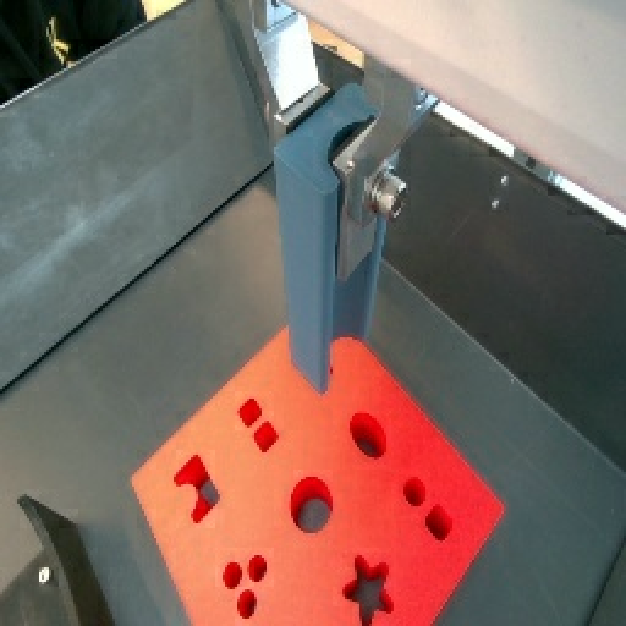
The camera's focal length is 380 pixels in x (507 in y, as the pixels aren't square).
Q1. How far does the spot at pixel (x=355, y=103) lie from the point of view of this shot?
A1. 0.128 m

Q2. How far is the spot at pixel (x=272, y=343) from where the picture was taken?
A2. 0.395 m

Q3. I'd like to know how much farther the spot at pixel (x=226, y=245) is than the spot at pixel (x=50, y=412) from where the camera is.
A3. 0.094 m

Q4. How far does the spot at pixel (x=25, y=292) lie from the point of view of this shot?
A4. 0.455 m

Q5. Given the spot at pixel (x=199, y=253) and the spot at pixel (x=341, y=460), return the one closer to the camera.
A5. the spot at pixel (x=341, y=460)

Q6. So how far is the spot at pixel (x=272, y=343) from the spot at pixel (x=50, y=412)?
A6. 0.270 m

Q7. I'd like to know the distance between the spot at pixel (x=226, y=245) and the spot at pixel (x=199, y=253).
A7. 0.038 m

